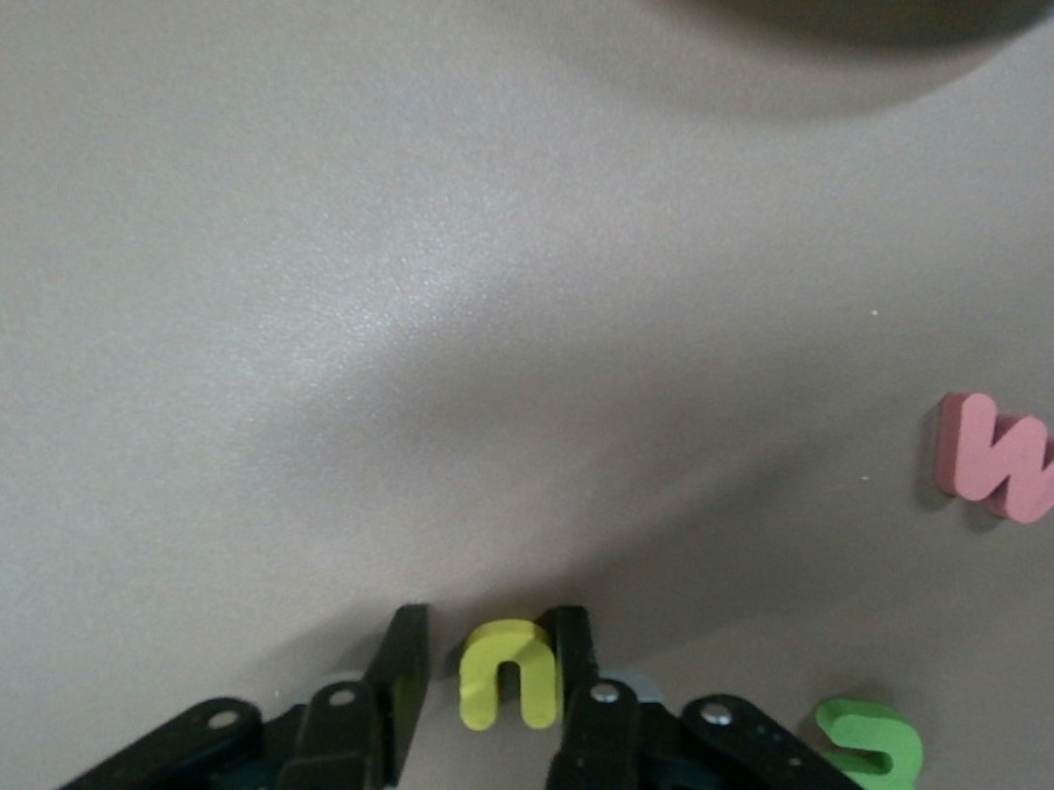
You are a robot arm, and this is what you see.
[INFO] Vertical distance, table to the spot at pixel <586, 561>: 0.0 centimetres
